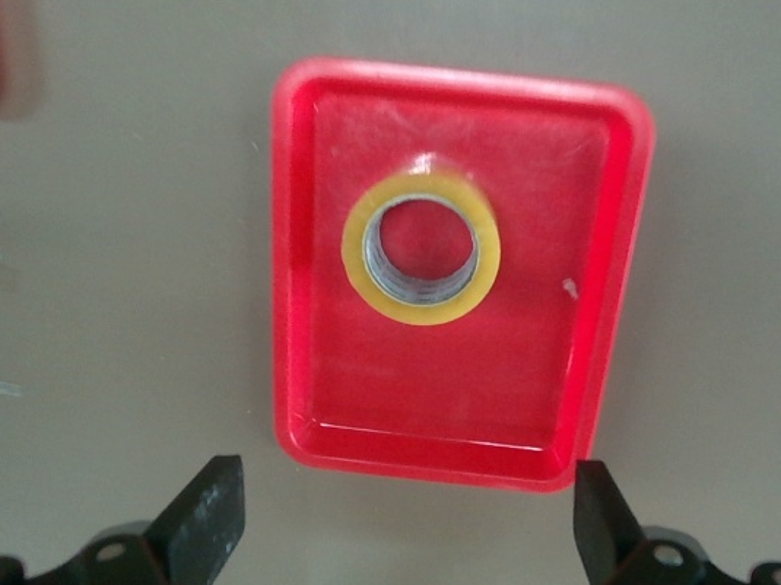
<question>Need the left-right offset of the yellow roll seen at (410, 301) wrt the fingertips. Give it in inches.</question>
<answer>0.7 to the left</answer>
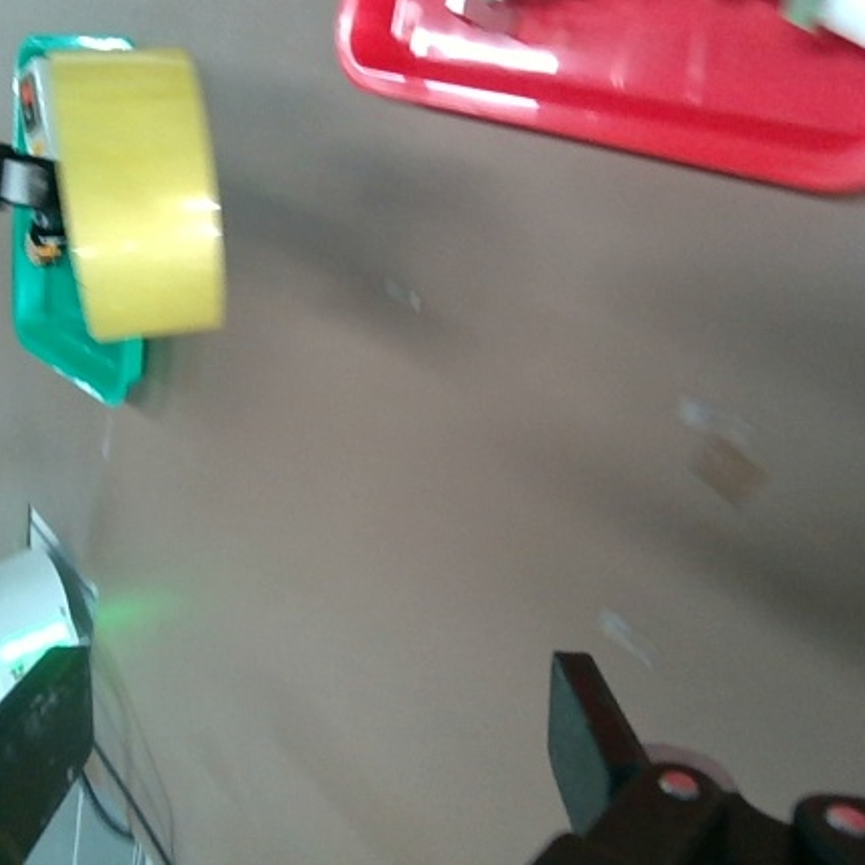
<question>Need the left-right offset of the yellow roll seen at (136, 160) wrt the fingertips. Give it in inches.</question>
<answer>3.2 to the left</answer>
